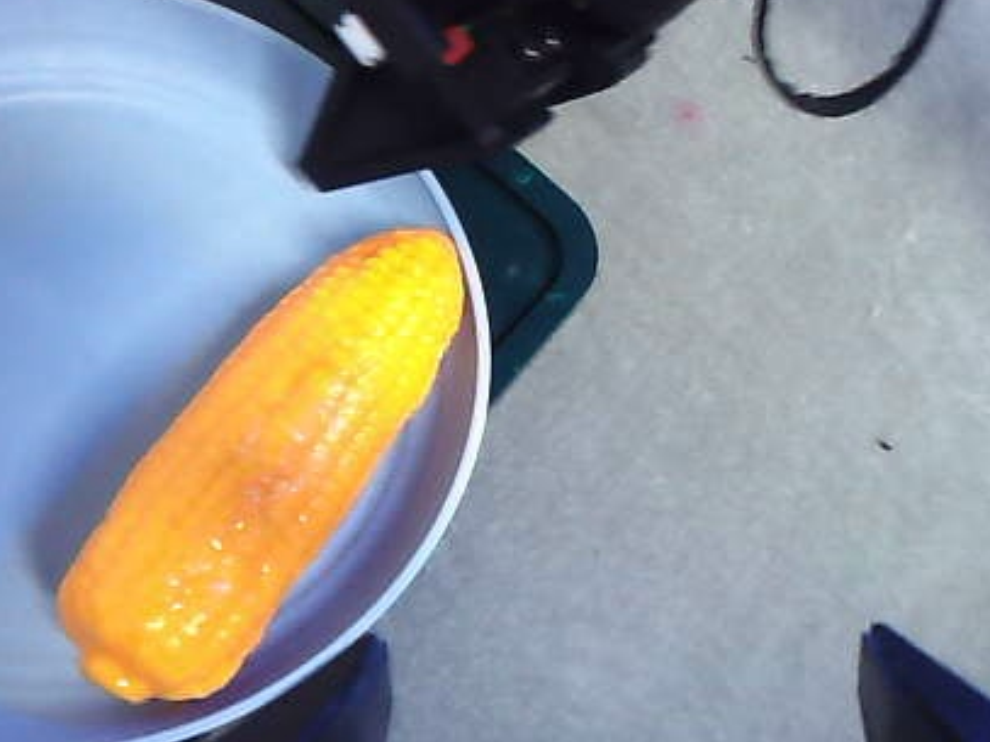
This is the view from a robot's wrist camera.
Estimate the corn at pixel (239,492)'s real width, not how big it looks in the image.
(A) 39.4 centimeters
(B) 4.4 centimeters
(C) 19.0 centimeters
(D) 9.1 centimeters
B
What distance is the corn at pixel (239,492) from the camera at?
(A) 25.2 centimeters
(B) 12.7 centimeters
A
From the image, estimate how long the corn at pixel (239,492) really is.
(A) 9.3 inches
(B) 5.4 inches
B
